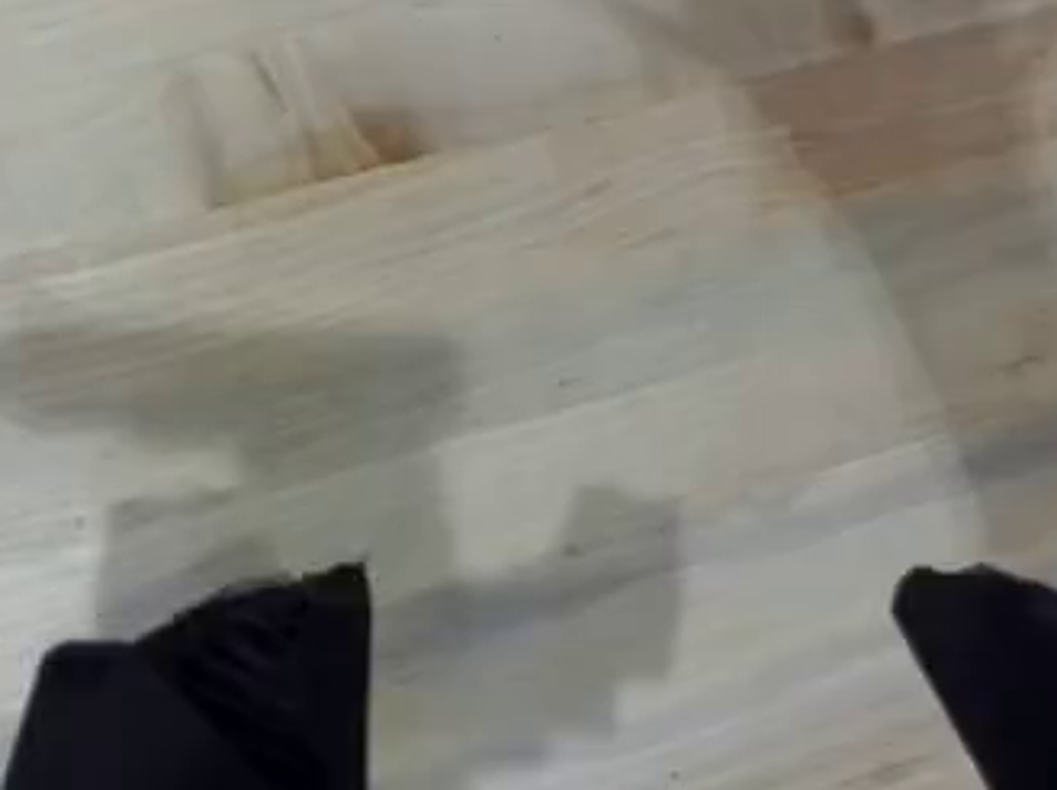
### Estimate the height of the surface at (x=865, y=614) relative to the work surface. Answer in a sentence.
The surface at (x=865, y=614) is 0.0 inches above the work surface.

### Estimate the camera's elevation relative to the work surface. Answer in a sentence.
The lens's height over the work surface is 15.0 inches.

